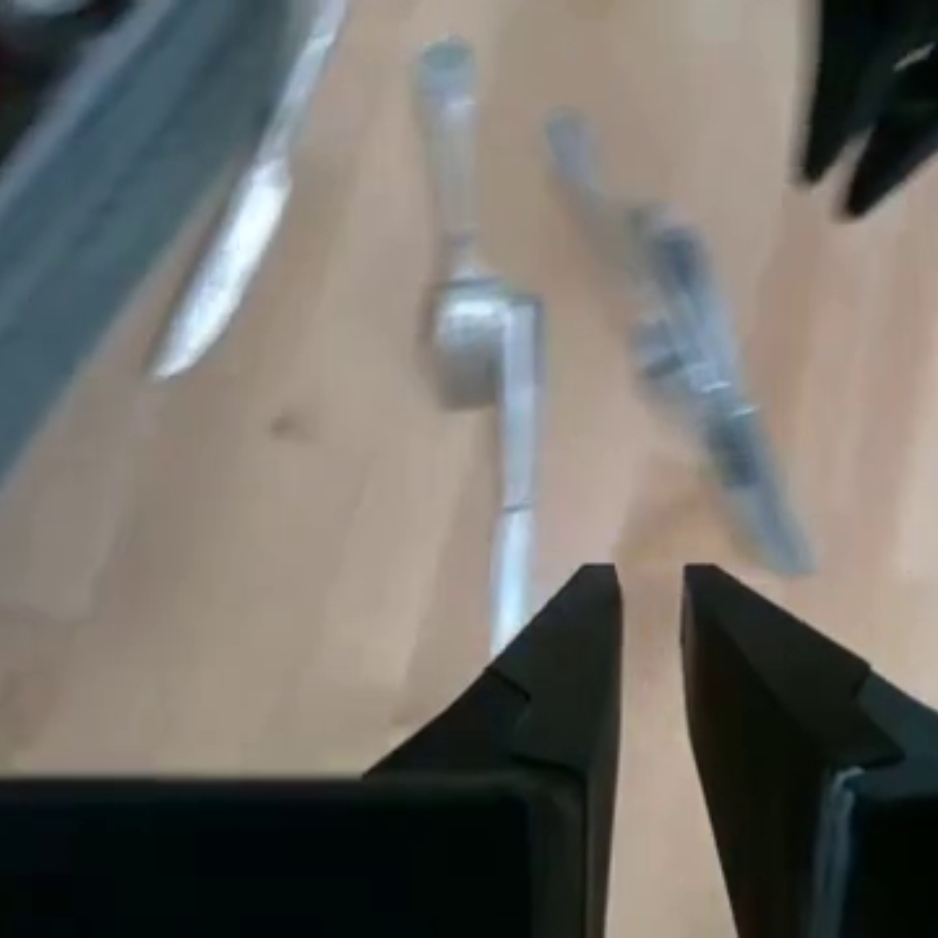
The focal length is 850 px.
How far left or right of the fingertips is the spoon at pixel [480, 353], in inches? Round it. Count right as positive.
-2

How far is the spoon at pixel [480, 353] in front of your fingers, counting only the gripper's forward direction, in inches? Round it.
13

